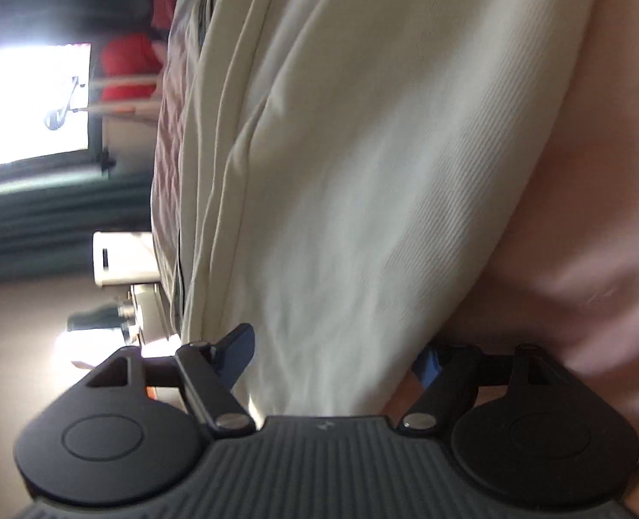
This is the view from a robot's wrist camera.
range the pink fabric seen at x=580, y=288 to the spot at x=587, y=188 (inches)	1.3
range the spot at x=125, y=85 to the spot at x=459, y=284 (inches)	57.2
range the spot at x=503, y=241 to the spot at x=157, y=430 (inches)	4.5
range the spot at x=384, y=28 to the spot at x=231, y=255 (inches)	8.8
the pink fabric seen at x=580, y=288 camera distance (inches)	3.0
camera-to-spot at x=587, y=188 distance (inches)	2.8
